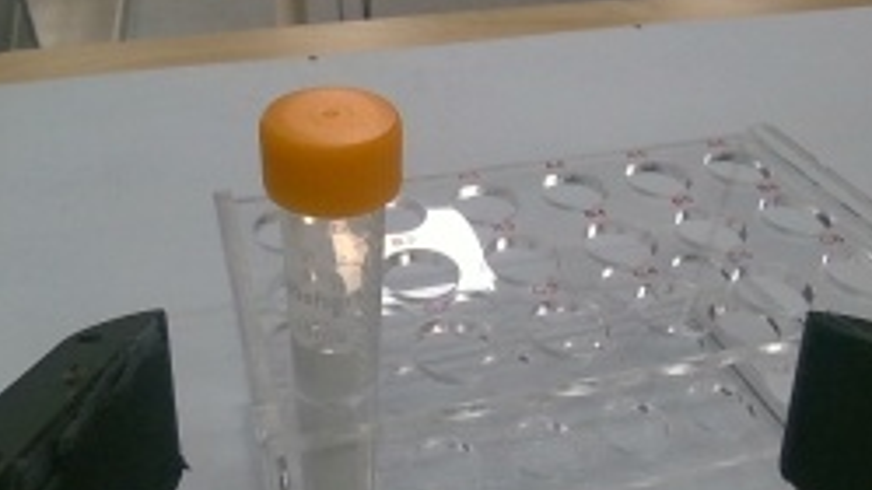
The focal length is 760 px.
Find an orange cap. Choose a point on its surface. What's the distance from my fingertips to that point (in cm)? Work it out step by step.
Where the fingertips would meet: at (469, 353), depth ≈ 11.2 cm
Orange cap: at (327, 127), depth ≈ 10.7 cm
Ahead = object depth - fingertip depth = 10.7 - 11.2 = -0.5 cm
Right of the fingertips ≈ -2.0 cm
Down from the fingertips ≈ -3.2 cm
Distance = √(ahead² + right² + down²) = √((-0.5)² + (-2.0)² + (-3.2)²) = 3.8 cm
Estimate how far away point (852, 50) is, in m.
0.438
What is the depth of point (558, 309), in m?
0.160
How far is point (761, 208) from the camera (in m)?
0.188
